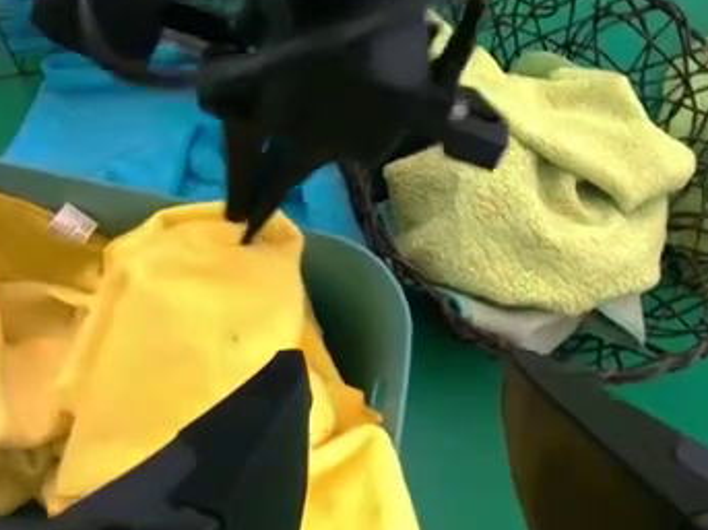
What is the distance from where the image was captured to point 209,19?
0.25 m

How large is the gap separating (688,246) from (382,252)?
259 mm

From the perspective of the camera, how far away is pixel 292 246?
329mm

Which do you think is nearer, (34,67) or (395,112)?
(395,112)

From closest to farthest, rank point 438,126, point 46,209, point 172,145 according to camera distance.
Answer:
point 438,126, point 46,209, point 172,145

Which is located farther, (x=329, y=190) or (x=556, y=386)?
(x=329, y=190)

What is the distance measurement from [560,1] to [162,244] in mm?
380

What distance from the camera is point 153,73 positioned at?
23.6cm

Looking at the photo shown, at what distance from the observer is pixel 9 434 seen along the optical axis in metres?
0.29

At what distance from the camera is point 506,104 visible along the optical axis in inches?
16.00

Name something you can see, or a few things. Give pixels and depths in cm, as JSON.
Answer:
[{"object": "towel", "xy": [190, 351], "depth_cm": 28.8}, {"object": "green towels", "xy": [572, 166], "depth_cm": 40.2}, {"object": "tub", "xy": [376, 318], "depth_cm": 38.1}]

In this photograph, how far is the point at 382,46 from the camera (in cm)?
23.1

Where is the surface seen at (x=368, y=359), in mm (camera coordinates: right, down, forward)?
(8, 55, 386)

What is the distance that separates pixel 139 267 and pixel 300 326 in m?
0.08

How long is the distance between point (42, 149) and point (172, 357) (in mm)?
242

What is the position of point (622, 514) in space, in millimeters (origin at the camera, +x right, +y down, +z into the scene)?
(29, 27, 71)

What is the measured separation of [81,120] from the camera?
46.0cm

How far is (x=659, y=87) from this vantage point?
53.8 cm
